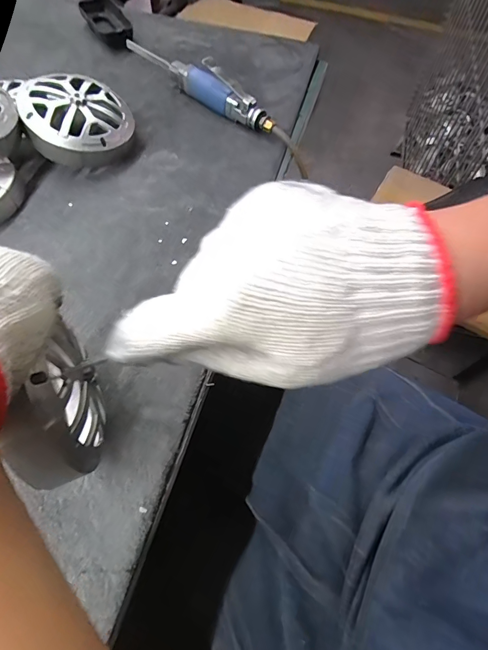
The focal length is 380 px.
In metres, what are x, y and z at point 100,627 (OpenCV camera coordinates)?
(-0.091, 0.191, 0.237)

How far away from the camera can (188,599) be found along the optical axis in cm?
43.6

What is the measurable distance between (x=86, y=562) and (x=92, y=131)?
40.6 centimetres

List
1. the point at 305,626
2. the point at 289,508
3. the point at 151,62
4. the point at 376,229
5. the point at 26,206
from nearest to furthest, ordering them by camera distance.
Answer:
the point at 376,229, the point at 305,626, the point at 289,508, the point at 26,206, the point at 151,62

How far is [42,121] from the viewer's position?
1.286 feet

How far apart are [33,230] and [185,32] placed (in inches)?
16.68

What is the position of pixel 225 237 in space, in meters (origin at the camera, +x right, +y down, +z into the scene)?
(-0.009, -0.042, 0.183)

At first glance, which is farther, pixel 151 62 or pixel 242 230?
pixel 151 62

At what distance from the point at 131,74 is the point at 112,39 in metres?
0.063

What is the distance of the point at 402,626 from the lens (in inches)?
7.53

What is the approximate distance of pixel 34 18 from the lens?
1.910 feet

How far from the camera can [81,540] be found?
10.32 inches

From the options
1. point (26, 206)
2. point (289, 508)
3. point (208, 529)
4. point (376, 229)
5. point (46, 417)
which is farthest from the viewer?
point (208, 529)

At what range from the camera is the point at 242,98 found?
463mm

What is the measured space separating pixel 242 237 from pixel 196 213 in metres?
0.250

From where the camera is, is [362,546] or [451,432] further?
[451,432]

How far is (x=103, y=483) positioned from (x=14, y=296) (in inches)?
6.62

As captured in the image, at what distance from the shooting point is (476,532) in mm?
212

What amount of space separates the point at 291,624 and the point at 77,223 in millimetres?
411

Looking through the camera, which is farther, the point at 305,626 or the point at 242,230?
the point at 305,626

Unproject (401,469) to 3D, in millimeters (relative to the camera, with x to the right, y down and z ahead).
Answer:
(139, 128, 333)

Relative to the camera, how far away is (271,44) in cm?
56.3

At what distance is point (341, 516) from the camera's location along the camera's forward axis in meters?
0.313
